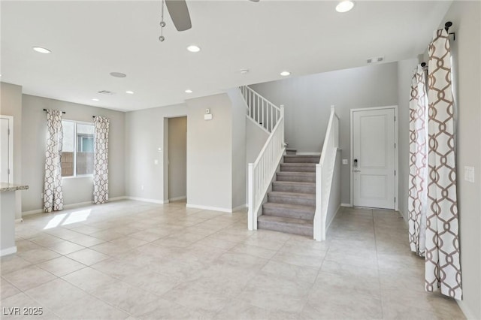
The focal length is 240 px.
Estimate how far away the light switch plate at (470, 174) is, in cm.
187.2
